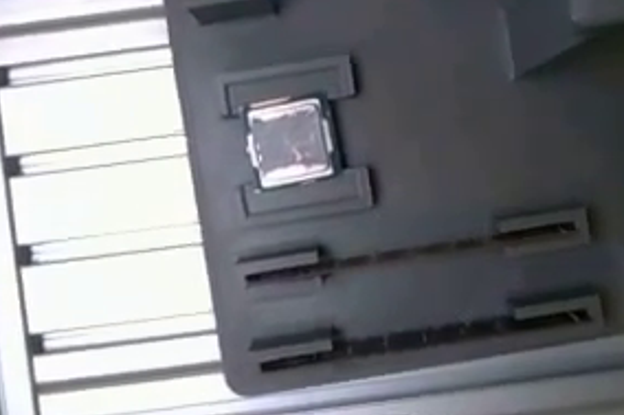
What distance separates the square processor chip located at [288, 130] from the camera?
Roughly 36.0 cm
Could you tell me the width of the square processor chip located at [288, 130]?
Roughly 3.5 cm
